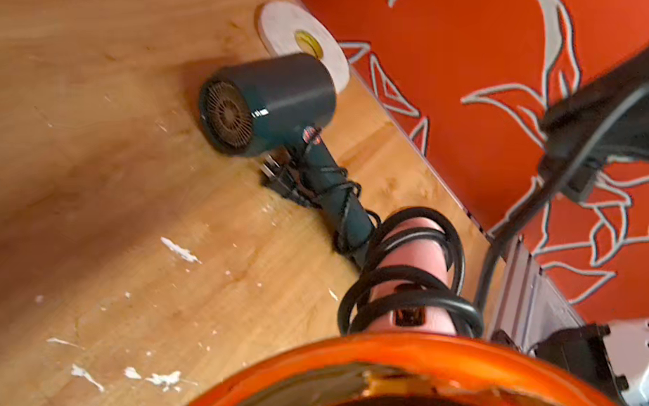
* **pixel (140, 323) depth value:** 11.9 inches
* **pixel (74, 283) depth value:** 11.6 inches
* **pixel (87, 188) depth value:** 12.8 inches
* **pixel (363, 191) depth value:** 18.9 inches
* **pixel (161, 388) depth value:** 11.5 inches
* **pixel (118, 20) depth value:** 15.6 inches
